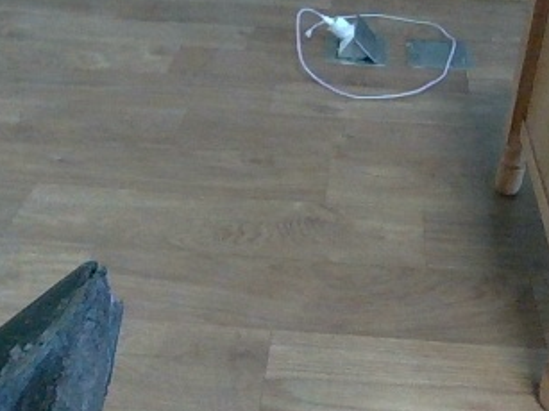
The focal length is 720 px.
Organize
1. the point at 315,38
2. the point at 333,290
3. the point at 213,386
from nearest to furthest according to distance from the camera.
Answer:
1. the point at 213,386
2. the point at 333,290
3. the point at 315,38

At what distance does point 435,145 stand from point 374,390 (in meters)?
0.477

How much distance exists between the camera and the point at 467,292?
853 mm

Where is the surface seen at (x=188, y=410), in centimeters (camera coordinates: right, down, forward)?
(-8.4, 20.3, 73.8)

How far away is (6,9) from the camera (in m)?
1.520

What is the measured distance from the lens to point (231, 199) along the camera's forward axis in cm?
100.3

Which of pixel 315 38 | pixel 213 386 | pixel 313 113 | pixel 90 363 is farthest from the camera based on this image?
pixel 315 38

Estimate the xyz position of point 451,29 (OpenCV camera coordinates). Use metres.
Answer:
(0.371, -0.369, 1.449)

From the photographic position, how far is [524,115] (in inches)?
35.78

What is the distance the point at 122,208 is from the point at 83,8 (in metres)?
0.704

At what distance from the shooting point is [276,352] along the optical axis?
0.793m

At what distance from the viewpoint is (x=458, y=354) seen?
0.780 metres

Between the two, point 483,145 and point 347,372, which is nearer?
point 347,372

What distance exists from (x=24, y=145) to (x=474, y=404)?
75.8 centimetres

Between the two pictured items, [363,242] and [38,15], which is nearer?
[363,242]

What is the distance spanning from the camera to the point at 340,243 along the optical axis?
36.59 inches

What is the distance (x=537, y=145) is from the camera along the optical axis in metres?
0.833

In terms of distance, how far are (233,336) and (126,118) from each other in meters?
0.496

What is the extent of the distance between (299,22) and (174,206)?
63.6cm

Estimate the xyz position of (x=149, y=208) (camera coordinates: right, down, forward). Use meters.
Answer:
(-0.169, 0.002, 0.993)

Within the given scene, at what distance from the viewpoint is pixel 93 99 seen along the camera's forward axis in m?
1.221

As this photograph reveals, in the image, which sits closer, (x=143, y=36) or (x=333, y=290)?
(x=333, y=290)

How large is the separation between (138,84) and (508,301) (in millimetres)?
740
